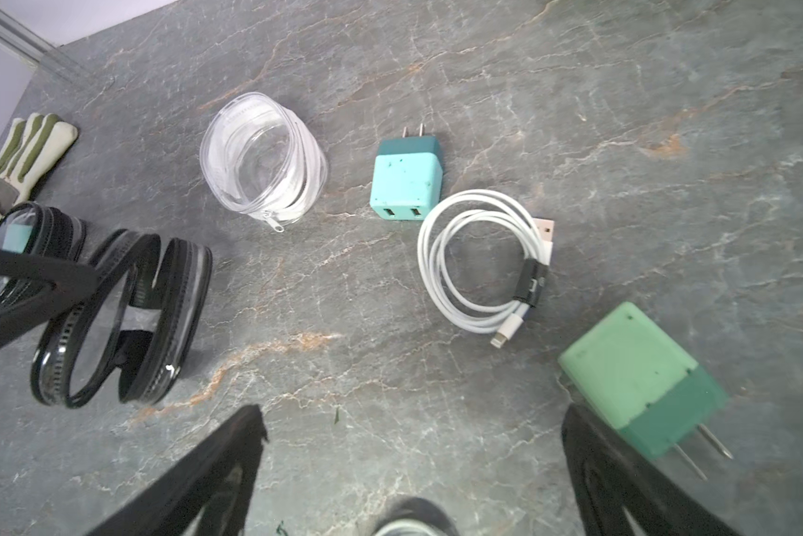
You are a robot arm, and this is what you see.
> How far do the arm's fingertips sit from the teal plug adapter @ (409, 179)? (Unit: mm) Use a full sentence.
Measured at the fingertips, my distance to the teal plug adapter @ (409, 179) is 134 millimeters.
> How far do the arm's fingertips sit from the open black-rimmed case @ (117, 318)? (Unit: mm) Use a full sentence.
Measured at the fingertips, my distance to the open black-rimmed case @ (117, 318) is 174 millimeters.
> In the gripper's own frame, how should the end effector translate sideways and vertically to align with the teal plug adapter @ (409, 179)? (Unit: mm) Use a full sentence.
It's 2 millimeters left and 35 millimeters up in the gripper's frame.
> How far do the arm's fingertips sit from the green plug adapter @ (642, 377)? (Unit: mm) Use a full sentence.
Measured at the fingertips, my distance to the green plug adapter @ (642, 377) is 102 millimeters.
